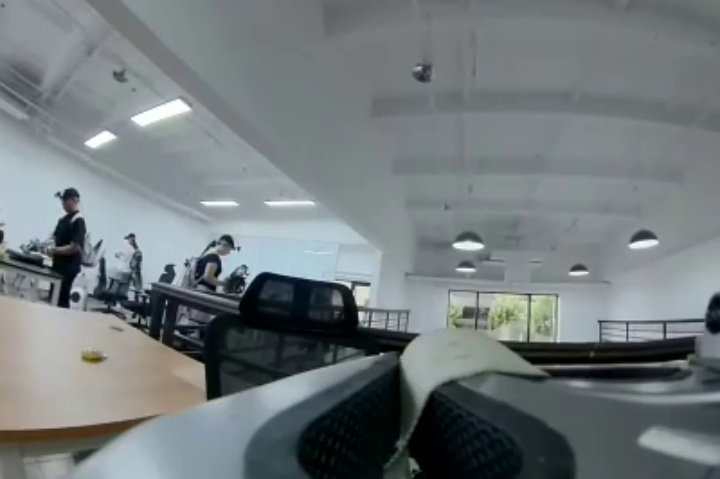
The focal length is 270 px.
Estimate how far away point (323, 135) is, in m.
2.681
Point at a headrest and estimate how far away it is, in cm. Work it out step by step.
Position in the image: (276, 299)
Edges: (244, 296), (356, 311)
Apparent size = √((356 − 244)² + (311 − 296)²) = 113 px
Actual size ≈ 34.0 cm
Distance = focal length × actual size / apparent size = 270 × 34.0 / 113 = 81.2 cm
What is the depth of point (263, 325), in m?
0.731
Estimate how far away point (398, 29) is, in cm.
236.6
